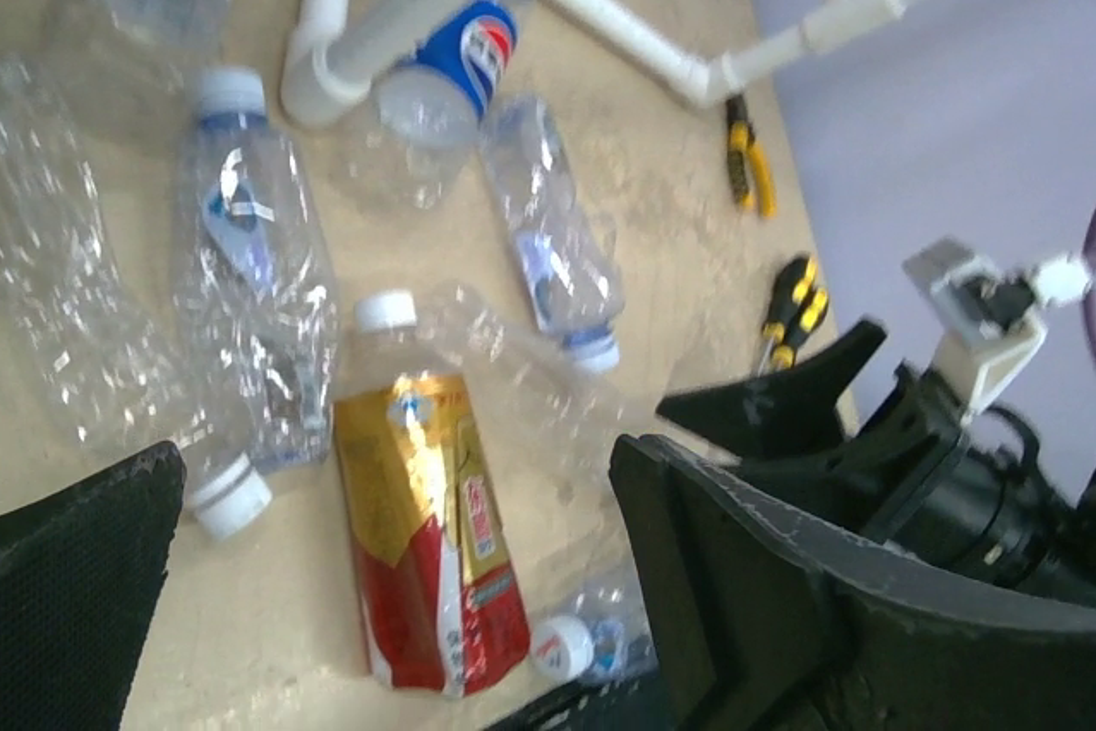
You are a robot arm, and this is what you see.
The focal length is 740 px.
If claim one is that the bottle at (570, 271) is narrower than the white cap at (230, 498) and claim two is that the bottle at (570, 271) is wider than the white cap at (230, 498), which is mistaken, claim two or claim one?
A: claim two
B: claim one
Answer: B
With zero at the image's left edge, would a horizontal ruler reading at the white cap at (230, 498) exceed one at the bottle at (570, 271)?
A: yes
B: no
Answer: B
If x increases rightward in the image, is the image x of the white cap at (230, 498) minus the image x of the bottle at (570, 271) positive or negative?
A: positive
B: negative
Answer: B
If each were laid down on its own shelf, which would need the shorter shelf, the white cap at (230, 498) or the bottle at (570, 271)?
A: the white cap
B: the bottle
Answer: A
